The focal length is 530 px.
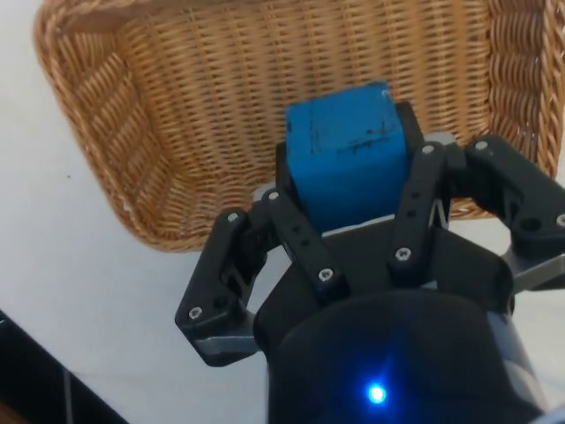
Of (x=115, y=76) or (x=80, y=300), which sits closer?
(x=115, y=76)

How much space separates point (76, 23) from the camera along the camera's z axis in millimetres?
310

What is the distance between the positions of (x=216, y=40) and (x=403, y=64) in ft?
0.405

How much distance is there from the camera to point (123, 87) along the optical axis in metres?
0.366

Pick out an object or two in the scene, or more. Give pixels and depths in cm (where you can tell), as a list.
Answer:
- woven floor (264, 96): 37.6 cm
- cube (345, 164)

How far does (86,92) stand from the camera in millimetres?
339

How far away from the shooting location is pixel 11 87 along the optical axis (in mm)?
399

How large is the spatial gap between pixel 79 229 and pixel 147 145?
140 mm

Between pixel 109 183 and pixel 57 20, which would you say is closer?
pixel 57 20

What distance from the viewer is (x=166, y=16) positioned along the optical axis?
1.135ft

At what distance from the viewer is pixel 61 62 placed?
31.9cm

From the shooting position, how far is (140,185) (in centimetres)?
38.9

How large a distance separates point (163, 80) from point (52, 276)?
0.852 ft

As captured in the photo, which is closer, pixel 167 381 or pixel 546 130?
pixel 546 130

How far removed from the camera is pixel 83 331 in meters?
0.582

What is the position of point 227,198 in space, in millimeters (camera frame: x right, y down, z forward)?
(-44, -18, 413)

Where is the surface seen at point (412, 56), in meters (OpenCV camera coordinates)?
(0.084, -0.107, 0.352)

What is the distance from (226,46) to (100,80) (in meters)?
0.084
